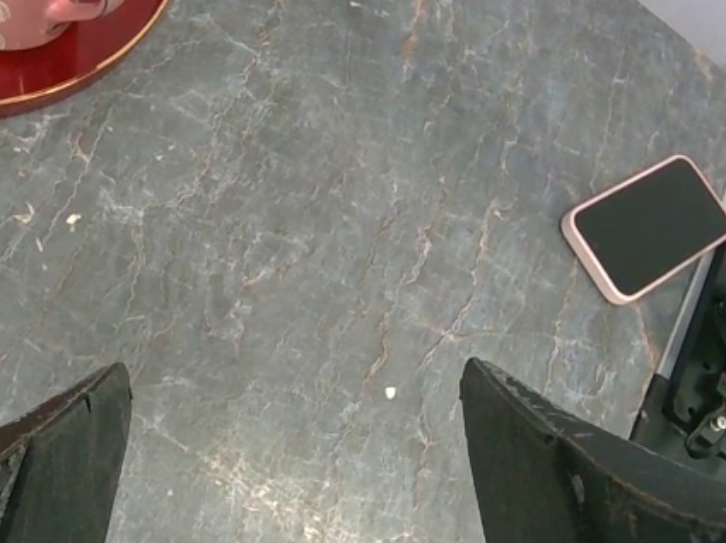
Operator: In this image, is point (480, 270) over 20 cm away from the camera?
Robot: yes
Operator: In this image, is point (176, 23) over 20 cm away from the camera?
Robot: yes
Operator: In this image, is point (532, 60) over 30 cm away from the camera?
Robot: yes
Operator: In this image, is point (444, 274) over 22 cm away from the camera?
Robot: yes
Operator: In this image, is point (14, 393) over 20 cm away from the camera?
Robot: yes
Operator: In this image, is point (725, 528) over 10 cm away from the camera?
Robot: no
